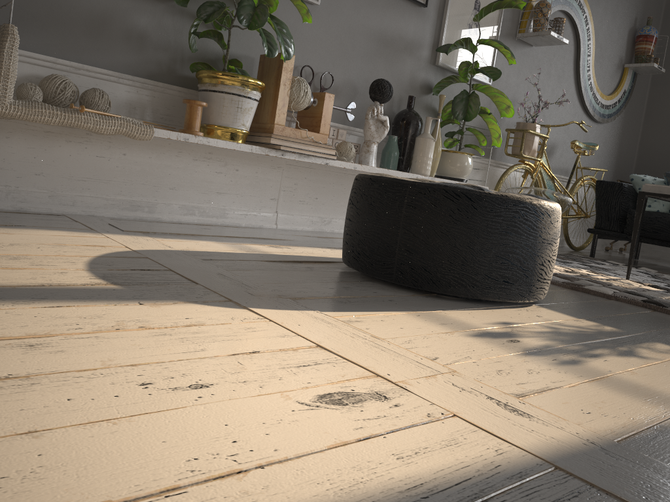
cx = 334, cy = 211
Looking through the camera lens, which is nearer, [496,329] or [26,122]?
[496,329]

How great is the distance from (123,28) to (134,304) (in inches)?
63.2

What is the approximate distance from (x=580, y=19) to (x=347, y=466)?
187 inches

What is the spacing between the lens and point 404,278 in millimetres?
1748

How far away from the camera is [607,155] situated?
5.33 meters

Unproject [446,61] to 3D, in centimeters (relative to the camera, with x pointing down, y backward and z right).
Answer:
(-95, -366, 71)

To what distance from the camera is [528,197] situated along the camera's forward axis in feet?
5.81

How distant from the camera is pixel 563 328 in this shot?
5.13 ft

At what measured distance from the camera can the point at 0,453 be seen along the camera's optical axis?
0.56 metres

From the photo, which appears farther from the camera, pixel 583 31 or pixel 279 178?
pixel 583 31

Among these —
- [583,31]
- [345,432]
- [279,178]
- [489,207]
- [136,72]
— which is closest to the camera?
[345,432]

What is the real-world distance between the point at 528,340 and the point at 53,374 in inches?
40.2

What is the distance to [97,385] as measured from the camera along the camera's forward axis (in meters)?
0.75

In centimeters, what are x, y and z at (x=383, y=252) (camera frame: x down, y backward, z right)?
(13, -179, 15)

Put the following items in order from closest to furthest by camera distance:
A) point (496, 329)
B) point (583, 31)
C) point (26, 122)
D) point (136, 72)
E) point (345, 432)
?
1. point (345, 432)
2. point (496, 329)
3. point (26, 122)
4. point (136, 72)
5. point (583, 31)

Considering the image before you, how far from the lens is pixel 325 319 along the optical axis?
49.5 inches

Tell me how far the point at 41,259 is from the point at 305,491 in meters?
1.11

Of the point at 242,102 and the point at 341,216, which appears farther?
the point at 341,216

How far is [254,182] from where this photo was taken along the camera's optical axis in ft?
9.48

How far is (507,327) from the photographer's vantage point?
147 cm

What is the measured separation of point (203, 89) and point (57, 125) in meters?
0.62

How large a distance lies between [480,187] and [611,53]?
157 inches

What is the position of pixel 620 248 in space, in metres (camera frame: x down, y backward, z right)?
(0.36, -5.64, 2.78)
